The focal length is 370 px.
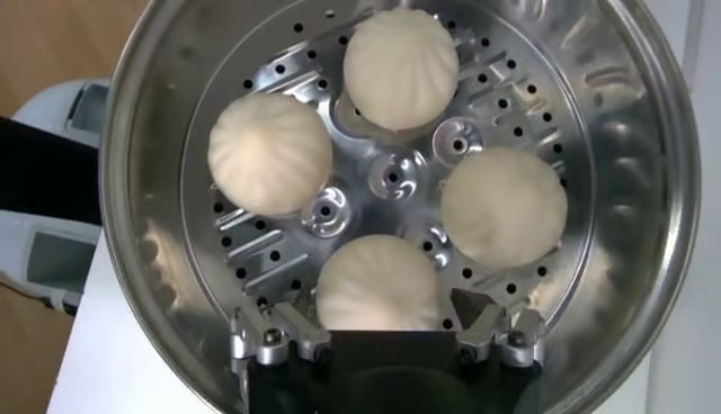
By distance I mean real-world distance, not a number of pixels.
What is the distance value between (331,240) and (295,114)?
0.086 meters

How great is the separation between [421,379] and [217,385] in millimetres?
100

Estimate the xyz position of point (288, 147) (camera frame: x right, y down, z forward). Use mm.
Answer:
(-42, -34, 205)

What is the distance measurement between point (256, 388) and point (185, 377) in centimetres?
5.7

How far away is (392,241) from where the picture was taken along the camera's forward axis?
0.241 metres

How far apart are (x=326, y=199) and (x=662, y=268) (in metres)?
0.190

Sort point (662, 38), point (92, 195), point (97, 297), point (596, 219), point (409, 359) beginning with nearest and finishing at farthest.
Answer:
point (409, 359)
point (662, 38)
point (596, 219)
point (97, 297)
point (92, 195)

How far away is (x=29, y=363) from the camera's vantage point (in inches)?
41.93

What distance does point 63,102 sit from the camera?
917 mm

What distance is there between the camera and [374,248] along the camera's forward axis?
0.237 m

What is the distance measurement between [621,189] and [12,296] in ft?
4.908

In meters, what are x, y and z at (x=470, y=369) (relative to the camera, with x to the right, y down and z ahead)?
(0.041, 0.063, 0.143)

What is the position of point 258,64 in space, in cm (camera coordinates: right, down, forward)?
(-7.5, -10.2, 25.9)

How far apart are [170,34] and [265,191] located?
0.101 meters

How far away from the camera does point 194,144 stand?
251 mm

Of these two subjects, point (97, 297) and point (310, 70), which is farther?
point (97, 297)

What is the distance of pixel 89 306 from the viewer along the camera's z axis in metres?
0.380

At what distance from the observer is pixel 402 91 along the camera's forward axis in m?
0.220

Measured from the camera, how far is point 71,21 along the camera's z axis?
1.175 m

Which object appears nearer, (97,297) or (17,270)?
(97,297)

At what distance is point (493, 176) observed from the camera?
0.696 ft

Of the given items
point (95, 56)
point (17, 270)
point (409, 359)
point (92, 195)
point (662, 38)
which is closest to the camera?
point (409, 359)

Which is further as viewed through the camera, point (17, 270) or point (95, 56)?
point (95, 56)
